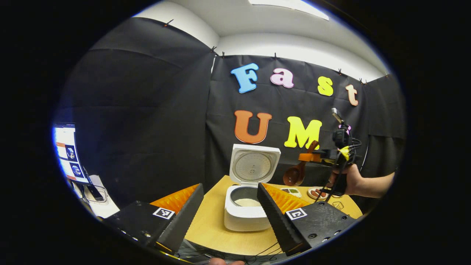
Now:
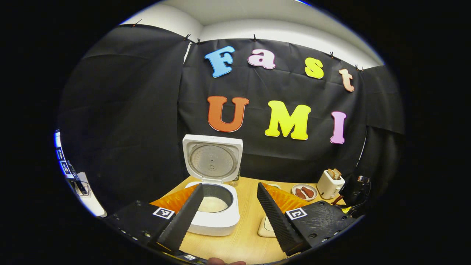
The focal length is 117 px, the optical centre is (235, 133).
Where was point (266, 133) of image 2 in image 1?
[285, 144]
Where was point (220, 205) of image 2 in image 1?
[256, 205]
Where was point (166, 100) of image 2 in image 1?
[195, 111]
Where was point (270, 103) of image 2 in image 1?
[289, 118]
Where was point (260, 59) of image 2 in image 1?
[281, 78]
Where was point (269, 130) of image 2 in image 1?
[288, 142]
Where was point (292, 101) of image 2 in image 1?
[307, 116]
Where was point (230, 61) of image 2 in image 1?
[255, 78]
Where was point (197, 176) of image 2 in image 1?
[236, 180]
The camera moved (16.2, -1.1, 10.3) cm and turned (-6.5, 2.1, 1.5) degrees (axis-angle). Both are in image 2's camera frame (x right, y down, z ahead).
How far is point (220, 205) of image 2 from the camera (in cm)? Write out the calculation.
Match in image 1: (256, 205)
Lens distortion: too large to triangulate
Depth by eye ≈ 42.1 cm
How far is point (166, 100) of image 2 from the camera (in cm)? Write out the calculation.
Match in image 1: (195, 111)
Lens distortion: too large to triangulate
Depth by eye ≈ 72.8 cm
